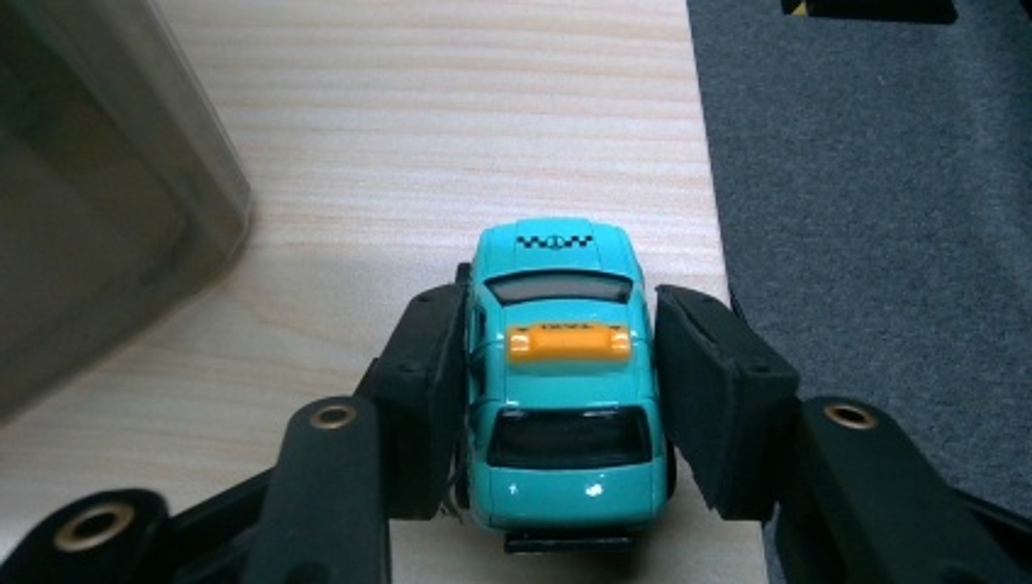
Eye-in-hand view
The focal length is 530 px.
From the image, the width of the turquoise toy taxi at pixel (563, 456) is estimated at 1.2 inches.
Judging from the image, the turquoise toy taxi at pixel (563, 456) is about 2.2 inches long.
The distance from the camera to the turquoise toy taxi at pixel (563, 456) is 3.2 inches.
